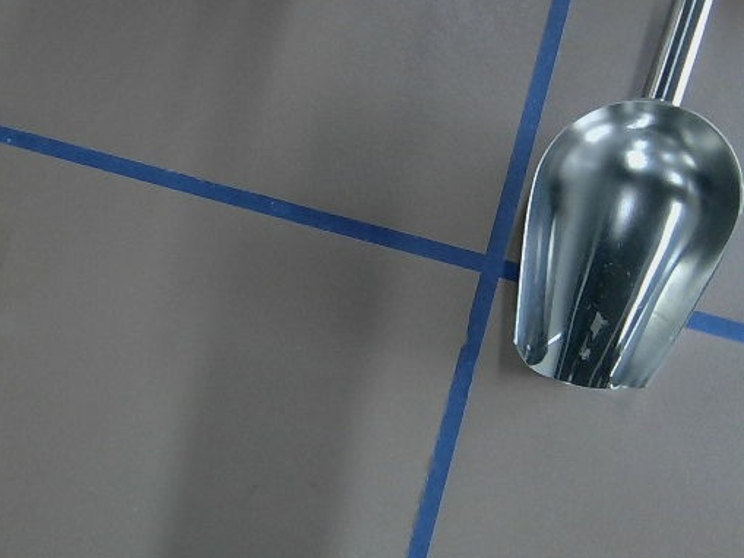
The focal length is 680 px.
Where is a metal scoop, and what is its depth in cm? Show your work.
Location: (635, 195)
Edges: (578, 119), (741, 191)
Span in pixels = √((741 − 578)² + (191 − 119)²) = 178 px
Physical span ≈ 8.3 cm
Depth = focal length × physical span ÷ span in pixels = 680 × 8.3 ÷ 178 = 31.7 cm
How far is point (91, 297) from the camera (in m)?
0.381
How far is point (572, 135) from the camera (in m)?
0.332
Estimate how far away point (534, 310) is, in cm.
34.7
